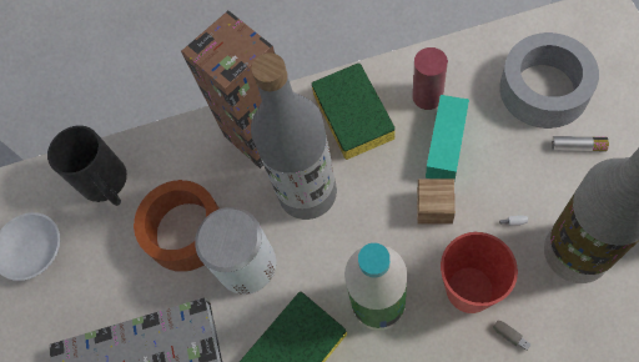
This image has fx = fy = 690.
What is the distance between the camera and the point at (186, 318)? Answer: 80.7 centimetres
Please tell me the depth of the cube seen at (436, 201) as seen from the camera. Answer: 81.5 centimetres
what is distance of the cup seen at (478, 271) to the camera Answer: 81.8 centimetres
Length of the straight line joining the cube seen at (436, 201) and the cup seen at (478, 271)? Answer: 9.6 centimetres
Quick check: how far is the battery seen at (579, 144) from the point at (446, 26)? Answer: 43.2 centimetres
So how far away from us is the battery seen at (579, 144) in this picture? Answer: 85.2 centimetres
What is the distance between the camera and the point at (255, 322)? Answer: 82.6 centimetres
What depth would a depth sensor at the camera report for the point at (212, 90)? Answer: 75.8 centimetres
